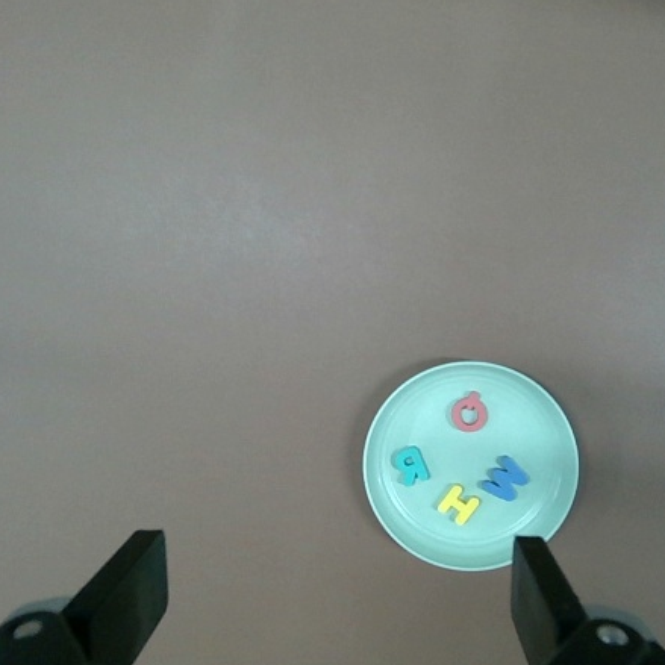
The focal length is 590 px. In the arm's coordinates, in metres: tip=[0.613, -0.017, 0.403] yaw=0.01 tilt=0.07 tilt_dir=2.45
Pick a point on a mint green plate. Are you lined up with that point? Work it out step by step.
Mint green plate: at (526, 427)
Where the gripper would land: (391, 390)
Gap right in the image ≈ 0.128 m
Gap up in the image ≈ -0.036 m
Image right, in the arm's axes = (cos(yaw), sin(yaw)) = (cos(0.01), sin(0.01)) = (1.000, 0.010)
Image up, in the arm's axes = (-sin(yaw), cos(yaw)) = (-0.010, 1.000)
Move = gap right × image right + gap up × image up = 0.128 × (1.000, 0.010) + (-0.036) × (-0.010, 1.000) = (0.128, -0.035) m
Goal = tip + move = (0.613, -0.017) + (0.128, -0.035) = (0.741, -0.052) m
Distance to move = √(0.128² + (-0.035)²) = 0.133 m
Lined up (within 0.02 m)? 0.133 ≥ 0.02, so no
